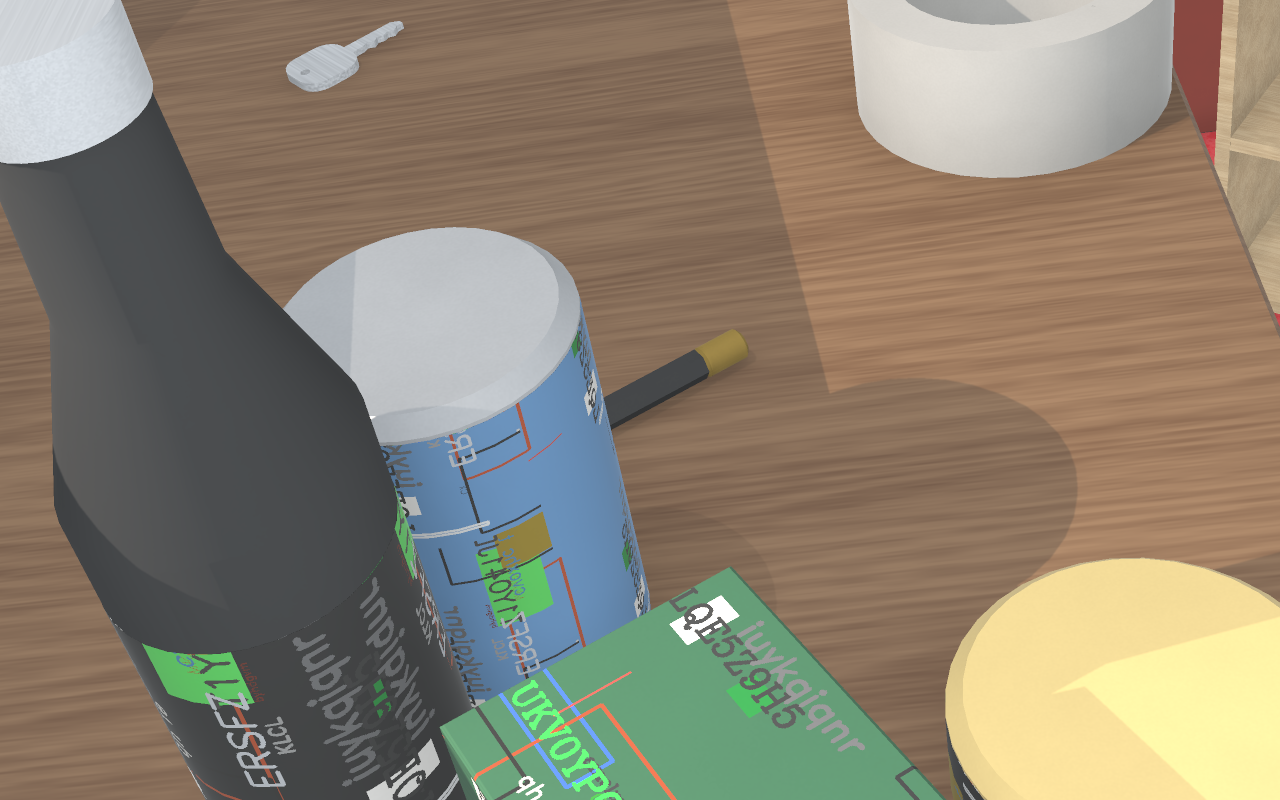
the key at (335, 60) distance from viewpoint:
71.9 cm
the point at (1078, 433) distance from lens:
50.4 cm
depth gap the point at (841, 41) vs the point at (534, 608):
25.1 cm
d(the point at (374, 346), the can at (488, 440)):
3.6 cm
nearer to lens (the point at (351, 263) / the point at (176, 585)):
the point at (176, 585)
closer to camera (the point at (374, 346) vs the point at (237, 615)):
the point at (237, 615)
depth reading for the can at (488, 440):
39.0 cm
